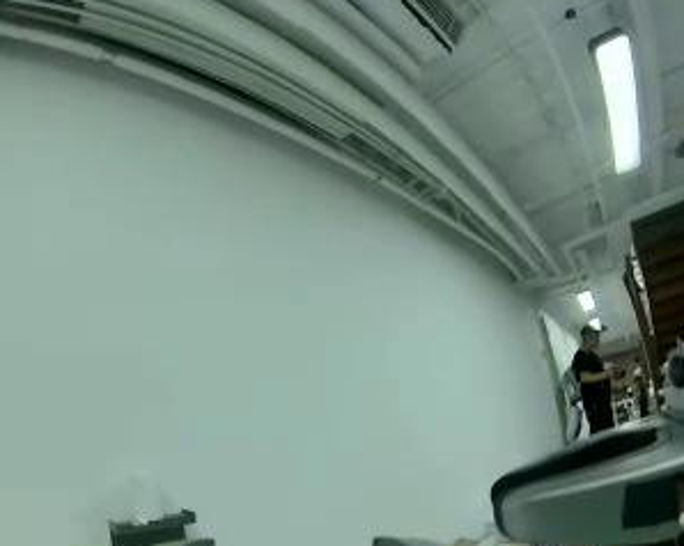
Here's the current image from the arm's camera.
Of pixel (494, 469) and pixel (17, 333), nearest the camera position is pixel (17, 333).
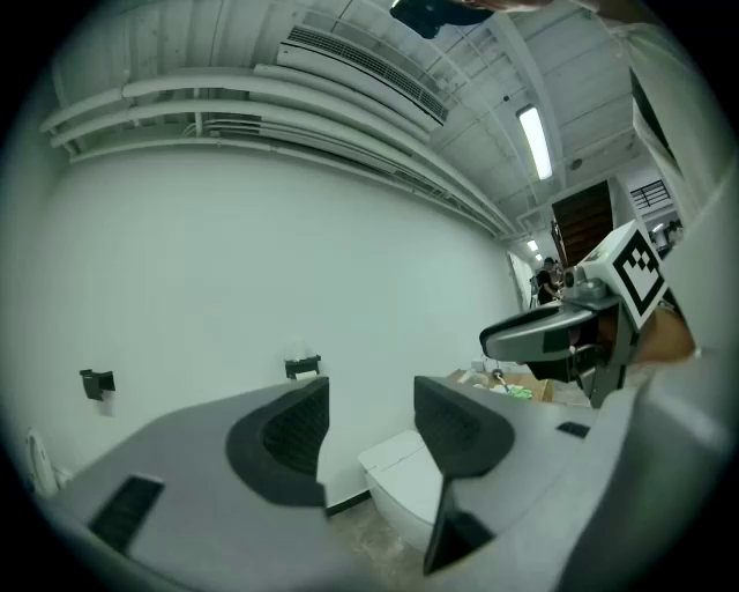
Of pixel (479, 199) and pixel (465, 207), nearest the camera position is pixel (479, 199).
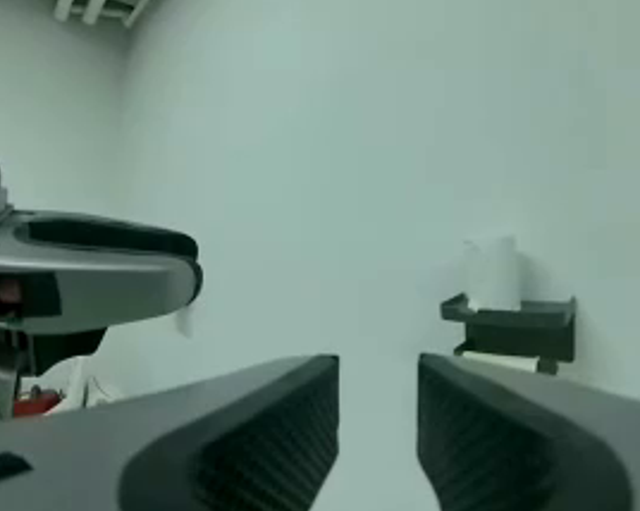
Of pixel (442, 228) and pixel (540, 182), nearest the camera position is pixel (540, 182).
